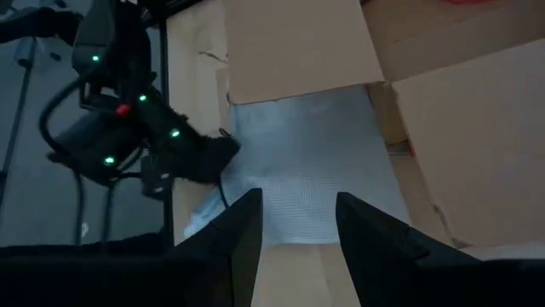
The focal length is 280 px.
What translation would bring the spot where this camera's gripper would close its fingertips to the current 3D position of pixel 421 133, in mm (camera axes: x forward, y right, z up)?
(139, 121, 38)

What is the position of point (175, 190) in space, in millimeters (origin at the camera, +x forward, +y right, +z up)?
(523, -187, -66)

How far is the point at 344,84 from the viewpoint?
0.907 ft

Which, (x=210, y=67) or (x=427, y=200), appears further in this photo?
(x=210, y=67)

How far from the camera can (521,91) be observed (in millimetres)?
229

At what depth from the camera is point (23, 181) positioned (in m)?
1.88

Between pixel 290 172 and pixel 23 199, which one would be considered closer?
pixel 290 172

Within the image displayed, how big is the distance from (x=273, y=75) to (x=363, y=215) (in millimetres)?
235

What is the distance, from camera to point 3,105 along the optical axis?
2.19 meters

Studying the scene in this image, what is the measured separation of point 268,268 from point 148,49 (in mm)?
338

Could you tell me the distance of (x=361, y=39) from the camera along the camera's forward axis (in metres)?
0.29

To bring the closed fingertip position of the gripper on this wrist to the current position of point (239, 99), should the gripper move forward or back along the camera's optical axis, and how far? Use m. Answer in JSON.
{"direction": "forward", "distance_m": 0.169}

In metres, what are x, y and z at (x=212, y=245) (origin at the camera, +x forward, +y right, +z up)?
(0.064, -0.014, -0.021)

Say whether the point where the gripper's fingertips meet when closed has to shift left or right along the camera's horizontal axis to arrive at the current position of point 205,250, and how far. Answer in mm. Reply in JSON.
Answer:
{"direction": "left", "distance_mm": 26}

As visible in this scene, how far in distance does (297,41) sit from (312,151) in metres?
0.18

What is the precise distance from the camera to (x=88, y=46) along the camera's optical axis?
0.30m

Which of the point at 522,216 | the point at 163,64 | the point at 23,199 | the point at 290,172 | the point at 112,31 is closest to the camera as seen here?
the point at 522,216

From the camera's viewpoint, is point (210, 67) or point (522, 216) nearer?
point (522, 216)

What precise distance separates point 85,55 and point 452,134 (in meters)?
0.37

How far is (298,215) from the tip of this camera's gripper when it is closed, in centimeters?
32.0

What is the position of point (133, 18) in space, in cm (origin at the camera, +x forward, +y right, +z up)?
(30.7, -15.8, 15.3)

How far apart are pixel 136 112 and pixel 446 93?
0.32 meters

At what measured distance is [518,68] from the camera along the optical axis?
23.6 centimetres

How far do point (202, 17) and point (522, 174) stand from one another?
0.67 metres

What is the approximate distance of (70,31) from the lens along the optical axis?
0.70 metres

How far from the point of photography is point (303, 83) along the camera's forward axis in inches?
11.22

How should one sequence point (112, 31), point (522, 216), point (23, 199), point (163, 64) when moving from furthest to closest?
point (23, 199), point (163, 64), point (112, 31), point (522, 216)
